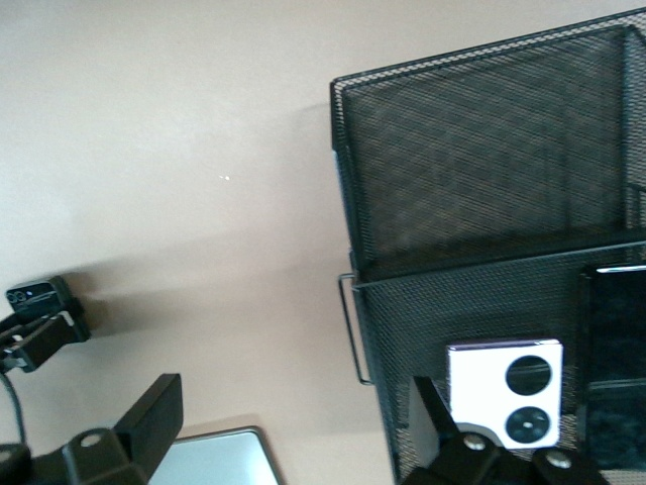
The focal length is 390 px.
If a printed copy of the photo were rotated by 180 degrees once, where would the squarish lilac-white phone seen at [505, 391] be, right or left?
left
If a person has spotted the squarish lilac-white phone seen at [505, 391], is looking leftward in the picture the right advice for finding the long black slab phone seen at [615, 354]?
no
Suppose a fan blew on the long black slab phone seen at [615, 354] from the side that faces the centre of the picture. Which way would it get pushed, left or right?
right
